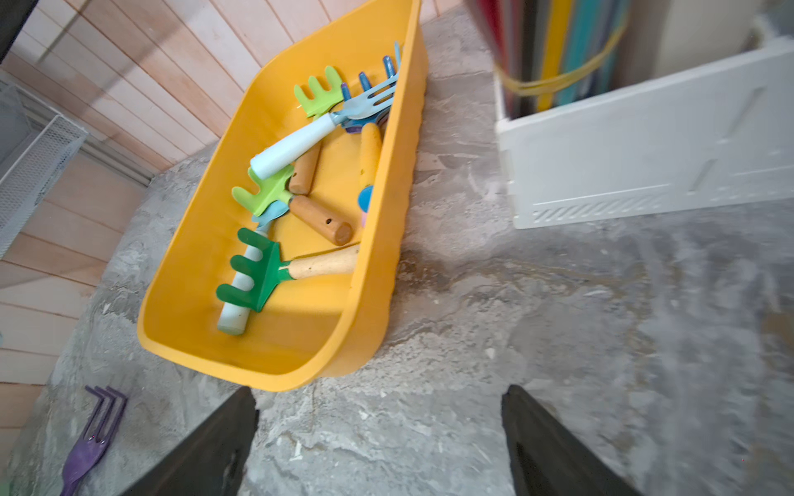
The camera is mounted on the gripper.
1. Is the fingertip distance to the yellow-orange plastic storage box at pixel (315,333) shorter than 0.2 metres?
yes
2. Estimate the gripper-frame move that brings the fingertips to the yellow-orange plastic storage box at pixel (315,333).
0.058 metres left, 0.083 metres down, 0.119 metres forward
